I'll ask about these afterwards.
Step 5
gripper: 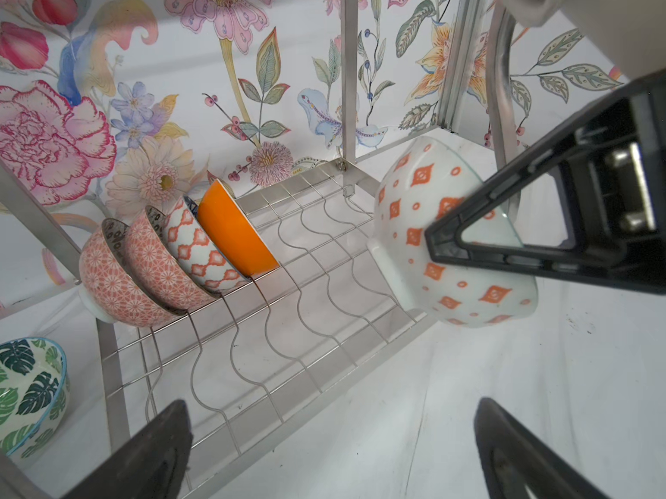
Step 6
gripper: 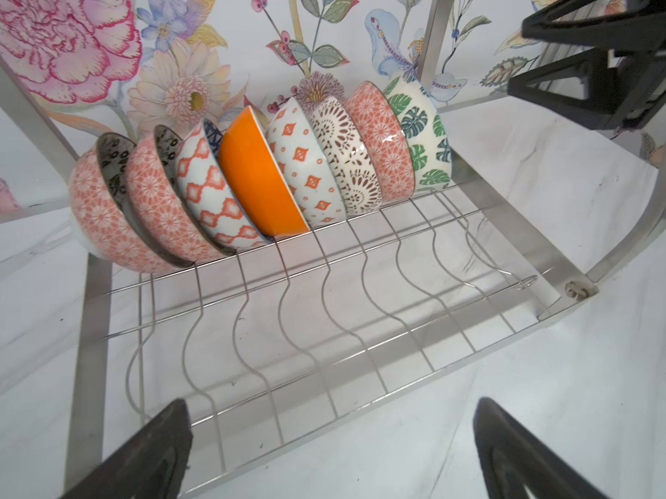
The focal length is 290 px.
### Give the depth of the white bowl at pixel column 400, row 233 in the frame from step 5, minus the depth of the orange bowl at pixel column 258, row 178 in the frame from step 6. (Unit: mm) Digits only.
-82

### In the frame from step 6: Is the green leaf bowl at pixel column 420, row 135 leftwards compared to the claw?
No

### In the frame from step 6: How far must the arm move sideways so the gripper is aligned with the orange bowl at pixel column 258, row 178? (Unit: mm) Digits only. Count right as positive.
-57

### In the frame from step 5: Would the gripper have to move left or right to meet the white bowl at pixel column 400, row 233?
right

